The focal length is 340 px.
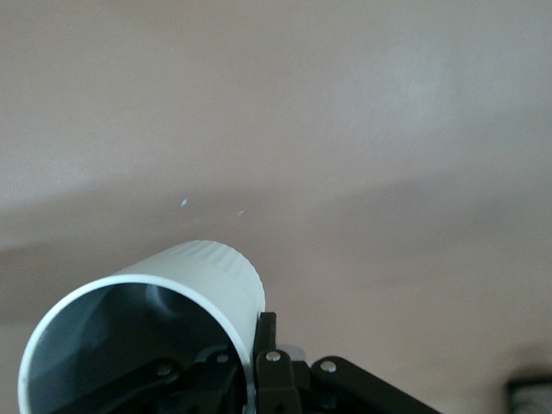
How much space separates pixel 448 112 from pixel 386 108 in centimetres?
6.6

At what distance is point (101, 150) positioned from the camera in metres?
0.381

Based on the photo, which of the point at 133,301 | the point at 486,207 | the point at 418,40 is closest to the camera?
the point at 133,301

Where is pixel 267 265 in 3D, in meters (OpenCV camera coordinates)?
(-0.012, 0.067, 0.397)

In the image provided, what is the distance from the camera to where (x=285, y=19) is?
1.142ft

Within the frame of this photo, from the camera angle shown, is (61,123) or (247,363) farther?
(61,123)

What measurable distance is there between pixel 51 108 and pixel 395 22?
1.273 ft

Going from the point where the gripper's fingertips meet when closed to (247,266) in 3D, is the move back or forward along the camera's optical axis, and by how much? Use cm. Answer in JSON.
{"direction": "forward", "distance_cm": 2.8}

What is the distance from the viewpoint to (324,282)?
39.7cm

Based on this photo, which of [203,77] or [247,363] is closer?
[247,363]

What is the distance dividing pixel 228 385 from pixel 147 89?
0.349 m

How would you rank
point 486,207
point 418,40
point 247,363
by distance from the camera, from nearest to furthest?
point 247,363, point 418,40, point 486,207

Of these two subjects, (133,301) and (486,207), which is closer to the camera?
(133,301)

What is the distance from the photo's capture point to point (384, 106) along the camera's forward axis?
0.358 meters

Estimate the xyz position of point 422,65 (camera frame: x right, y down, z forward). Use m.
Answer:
(0.151, -0.151, 0.348)

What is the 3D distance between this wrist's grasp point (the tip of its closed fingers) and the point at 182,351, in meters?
0.062

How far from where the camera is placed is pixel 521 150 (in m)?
0.358

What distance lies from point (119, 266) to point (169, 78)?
0.228 meters

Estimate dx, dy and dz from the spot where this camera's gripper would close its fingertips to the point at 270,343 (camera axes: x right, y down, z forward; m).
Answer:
(0.008, -0.007, -0.034)

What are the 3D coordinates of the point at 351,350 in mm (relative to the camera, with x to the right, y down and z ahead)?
(90, 176, 410)

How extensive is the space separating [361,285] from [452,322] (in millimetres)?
119

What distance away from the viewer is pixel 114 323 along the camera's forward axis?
0.559ft

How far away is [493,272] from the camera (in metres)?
0.383

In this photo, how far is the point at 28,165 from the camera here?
15.27 inches

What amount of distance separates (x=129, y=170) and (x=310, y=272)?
0.242 meters

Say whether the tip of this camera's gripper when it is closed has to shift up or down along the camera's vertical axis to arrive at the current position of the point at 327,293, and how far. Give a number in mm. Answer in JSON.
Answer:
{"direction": "down", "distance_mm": 42}

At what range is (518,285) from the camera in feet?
1.260
